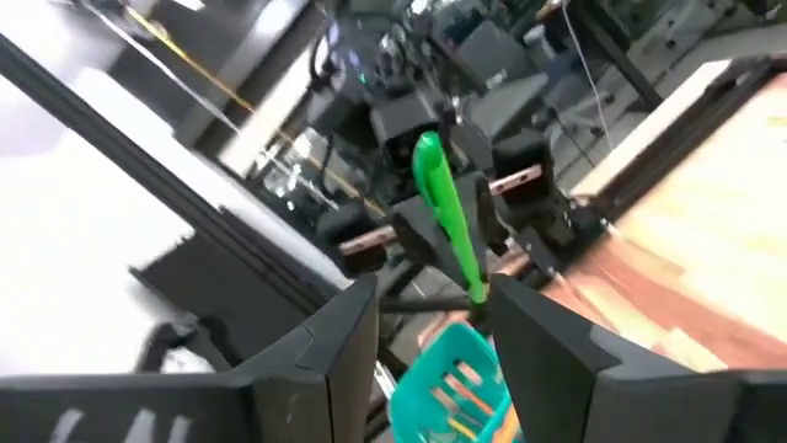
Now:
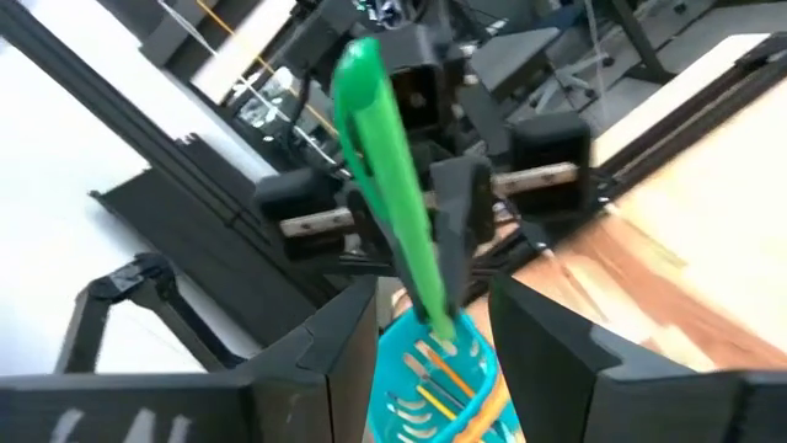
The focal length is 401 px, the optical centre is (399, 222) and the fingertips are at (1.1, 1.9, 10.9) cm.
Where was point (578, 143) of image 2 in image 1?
[541, 150]
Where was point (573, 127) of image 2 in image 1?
[536, 140]
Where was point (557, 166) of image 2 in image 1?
[529, 169]
